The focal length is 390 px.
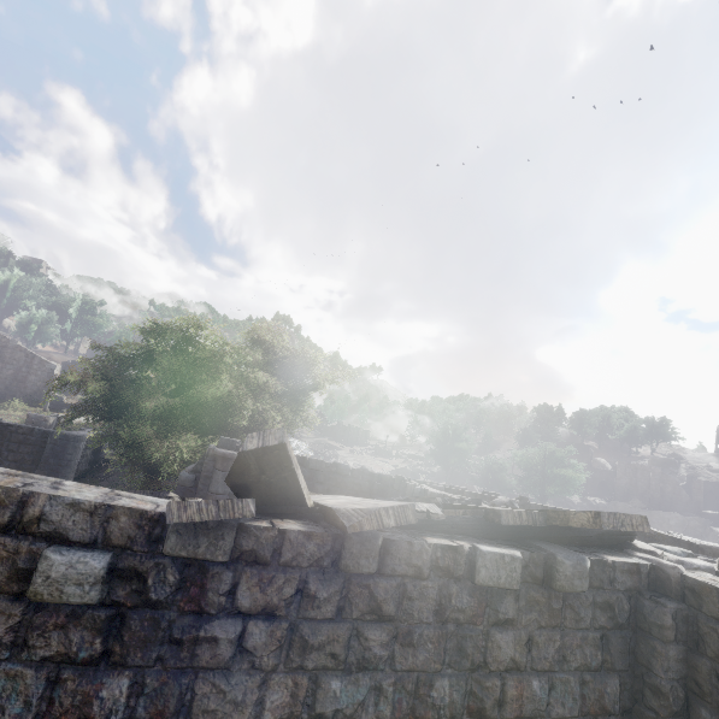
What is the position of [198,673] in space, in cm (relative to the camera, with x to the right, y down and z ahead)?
(-132, 260, 315)

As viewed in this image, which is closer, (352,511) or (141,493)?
(352,511)

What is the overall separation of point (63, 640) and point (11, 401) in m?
43.2

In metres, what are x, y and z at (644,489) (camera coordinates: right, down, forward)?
(47.11, 21.64, 62.00)

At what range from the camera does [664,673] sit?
159 inches

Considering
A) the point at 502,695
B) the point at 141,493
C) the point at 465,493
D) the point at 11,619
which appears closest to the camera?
the point at 11,619

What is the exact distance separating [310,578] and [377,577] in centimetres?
66

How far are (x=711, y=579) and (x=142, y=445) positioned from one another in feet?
48.5

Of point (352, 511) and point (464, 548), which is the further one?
point (464, 548)

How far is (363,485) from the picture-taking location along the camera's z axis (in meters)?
13.4

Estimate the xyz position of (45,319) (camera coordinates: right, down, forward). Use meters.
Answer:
(-50.08, -6.11, 62.83)

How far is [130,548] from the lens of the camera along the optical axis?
316 centimetres

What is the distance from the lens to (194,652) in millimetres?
3167

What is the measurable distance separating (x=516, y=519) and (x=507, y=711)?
6.02ft

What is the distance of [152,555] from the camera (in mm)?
3193

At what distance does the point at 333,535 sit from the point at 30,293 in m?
94.7

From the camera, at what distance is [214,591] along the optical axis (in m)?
3.28

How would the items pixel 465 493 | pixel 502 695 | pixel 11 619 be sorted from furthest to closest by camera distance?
pixel 465 493 → pixel 502 695 → pixel 11 619

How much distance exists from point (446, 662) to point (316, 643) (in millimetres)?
1342

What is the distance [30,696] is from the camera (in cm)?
282

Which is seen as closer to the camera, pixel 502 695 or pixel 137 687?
pixel 137 687

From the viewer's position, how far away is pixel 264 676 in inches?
129

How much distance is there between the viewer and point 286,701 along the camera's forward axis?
10.8 ft
